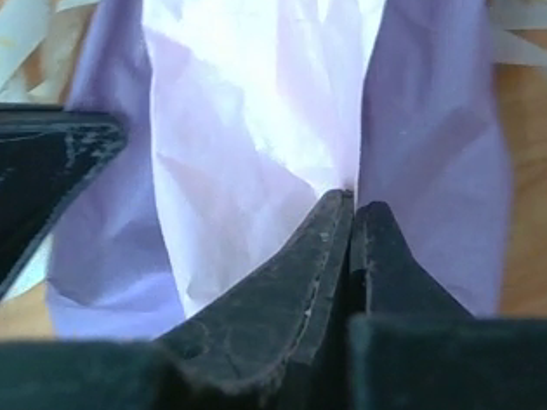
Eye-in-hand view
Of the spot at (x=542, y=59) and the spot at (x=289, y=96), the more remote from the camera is the spot at (x=542, y=59).
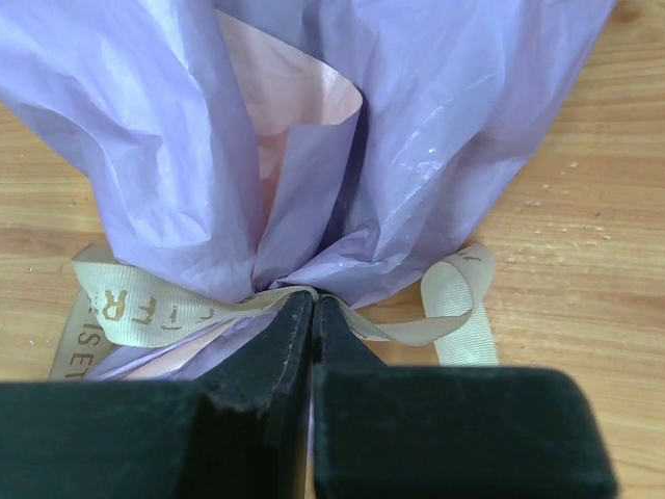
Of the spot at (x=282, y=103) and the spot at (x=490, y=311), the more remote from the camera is the spot at (x=490, y=311).
